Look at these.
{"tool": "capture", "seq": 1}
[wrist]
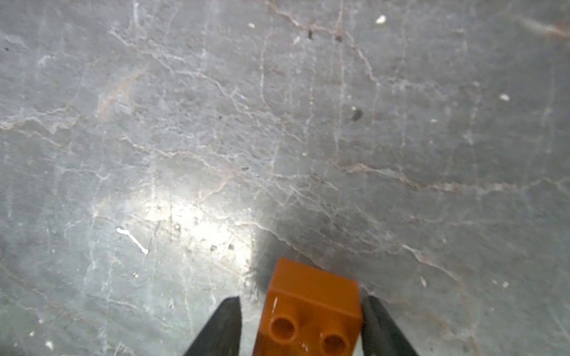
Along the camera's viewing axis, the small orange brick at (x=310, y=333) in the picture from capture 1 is 89 mm out.
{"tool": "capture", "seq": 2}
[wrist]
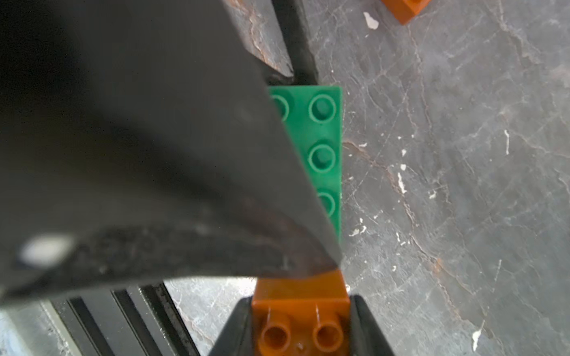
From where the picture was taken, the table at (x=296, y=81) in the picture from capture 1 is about 94 mm away.
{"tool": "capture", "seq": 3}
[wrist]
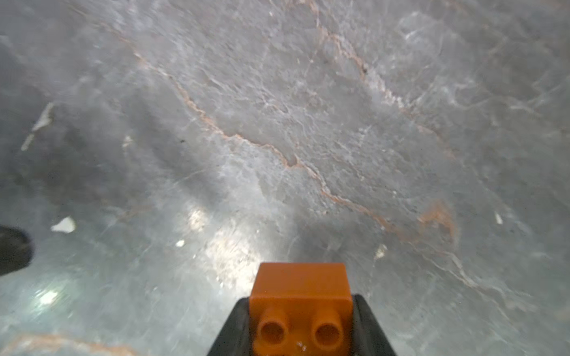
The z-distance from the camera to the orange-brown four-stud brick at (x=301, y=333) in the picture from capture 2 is 86 mm.
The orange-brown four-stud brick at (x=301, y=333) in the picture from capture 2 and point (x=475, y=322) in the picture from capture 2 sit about 182 mm from each other.
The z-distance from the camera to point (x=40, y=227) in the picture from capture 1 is 125 mm.
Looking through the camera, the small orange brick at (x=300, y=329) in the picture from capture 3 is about 86 mm away.
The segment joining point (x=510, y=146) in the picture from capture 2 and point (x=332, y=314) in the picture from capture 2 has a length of 171 mm.
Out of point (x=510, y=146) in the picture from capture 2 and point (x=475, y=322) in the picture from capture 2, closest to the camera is point (x=510, y=146) in the picture from capture 2.
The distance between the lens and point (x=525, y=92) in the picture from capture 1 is 82 mm.
